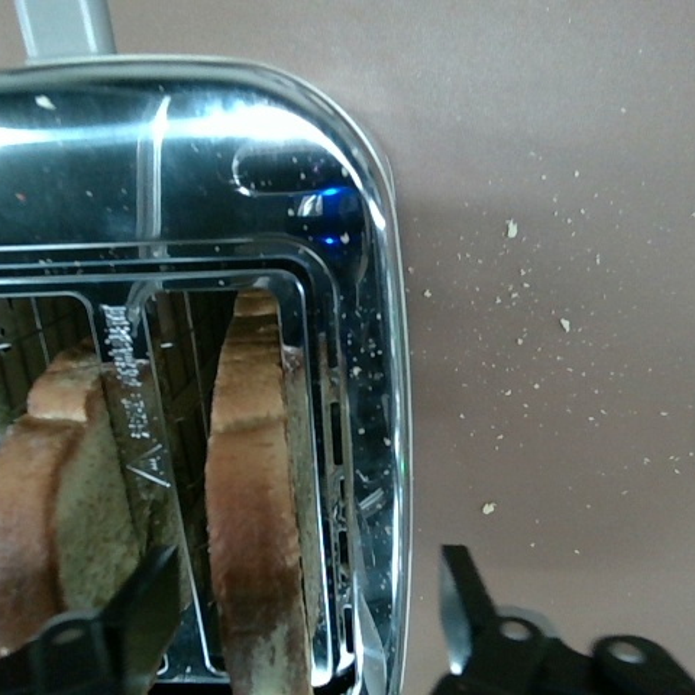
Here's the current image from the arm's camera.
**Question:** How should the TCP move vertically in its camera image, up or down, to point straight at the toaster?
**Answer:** up

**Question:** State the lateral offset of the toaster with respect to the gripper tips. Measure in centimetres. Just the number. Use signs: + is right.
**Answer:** -5.7

